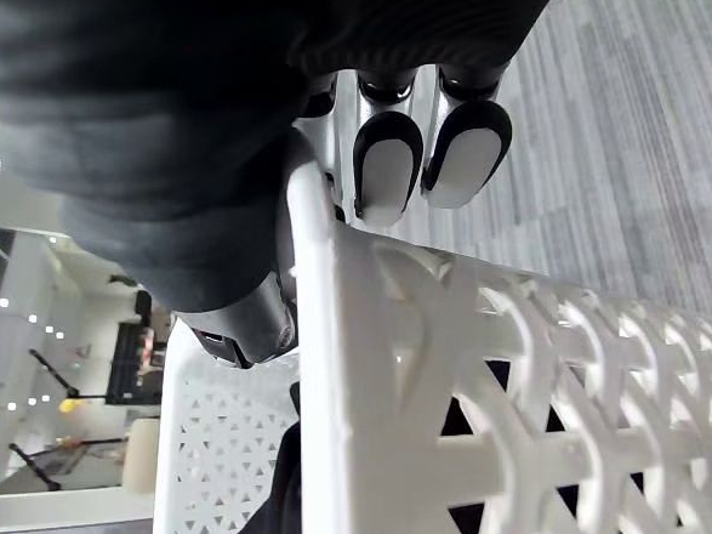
### What's the camera's distance to the surface at (488,442)? Use a full sentence.
The z-distance from the camera to the surface at (488,442) is 0.062 m.

### Depth to the surface at (626,379), please. Use a full sentence.
The distance between the lens and the surface at (626,379) is 0.096 m.

### Looking at this photo, what's the depth of the surface at (470,166)? Use a full sentence.
From the lens, the surface at (470,166) is about 0.114 m away.

### Find the distance between the surface at (653,263) and the camera. Use a full sentence.
The surface at (653,263) appears at a camera distance of 0.614 m.

### How distant is the surface at (626,379) from the surface at (653,263)? Use a full sentence.
The real-world distance between the surface at (653,263) and the surface at (626,379) is approximately 0.661 m.

